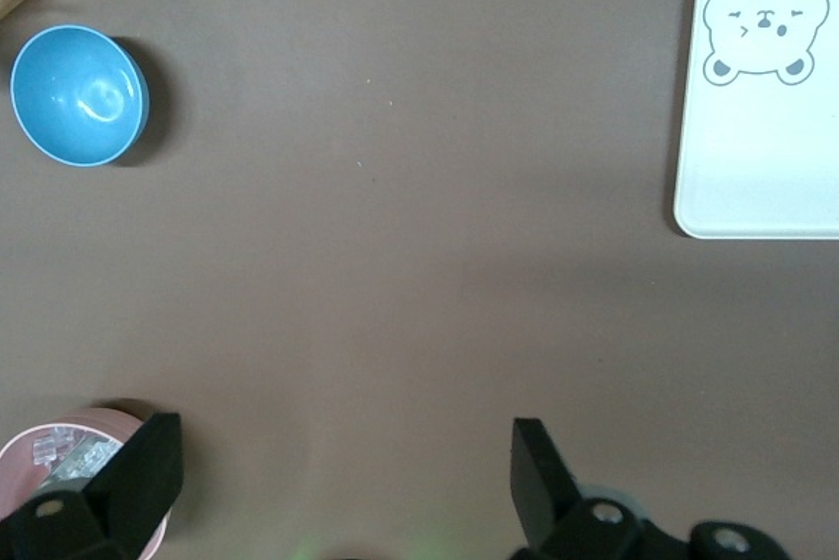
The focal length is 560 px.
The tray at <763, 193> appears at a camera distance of 57.4 centimeters.
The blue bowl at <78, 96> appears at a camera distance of 57.9 centimeters.
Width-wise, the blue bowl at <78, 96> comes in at 13.7 centimeters.
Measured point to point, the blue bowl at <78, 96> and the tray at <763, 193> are 71.6 centimeters apart.
